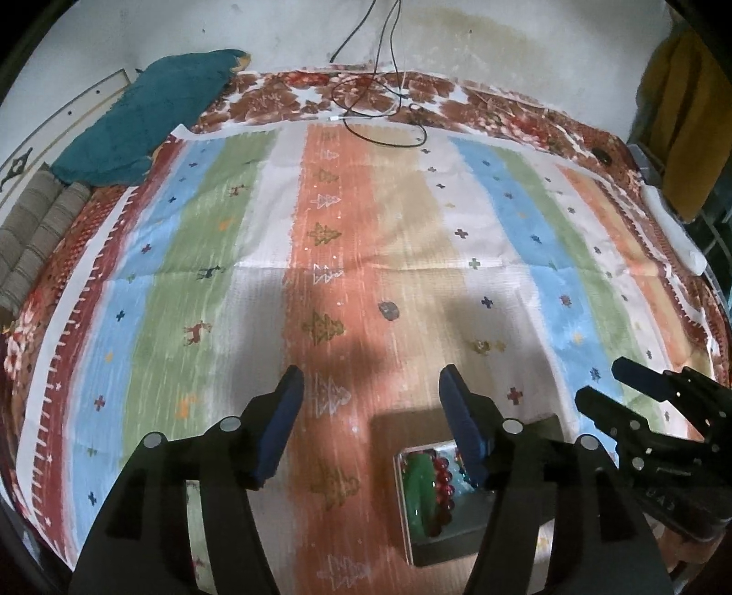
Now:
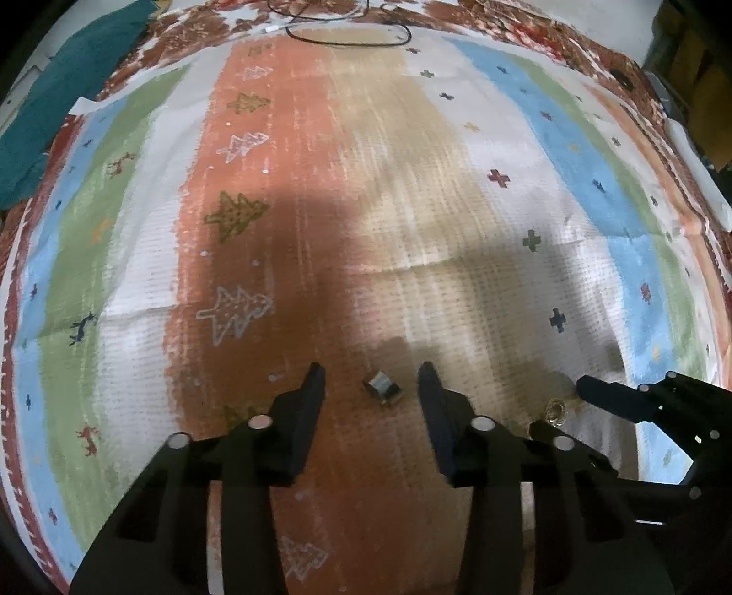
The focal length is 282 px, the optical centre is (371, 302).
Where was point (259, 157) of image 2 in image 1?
[335, 209]
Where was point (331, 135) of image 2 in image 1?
[373, 204]
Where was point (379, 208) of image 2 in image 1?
[395, 243]
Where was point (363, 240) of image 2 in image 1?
[386, 256]
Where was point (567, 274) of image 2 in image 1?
[495, 281]
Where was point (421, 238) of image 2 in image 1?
[414, 258]
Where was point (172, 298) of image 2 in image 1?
[287, 264]
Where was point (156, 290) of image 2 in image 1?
[277, 259]
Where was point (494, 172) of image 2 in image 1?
[459, 230]
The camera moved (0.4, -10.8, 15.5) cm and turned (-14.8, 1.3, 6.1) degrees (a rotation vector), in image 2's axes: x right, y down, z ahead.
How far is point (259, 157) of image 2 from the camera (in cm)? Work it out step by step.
In image 1: (335, 209)
Lens distortion: too large to triangulate
Depth ~ 17.1 cm
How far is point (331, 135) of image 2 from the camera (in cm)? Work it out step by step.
In image 1: (373, 204)
Lens distortion: too large to triangulate
Depth ~ 18.4 cm
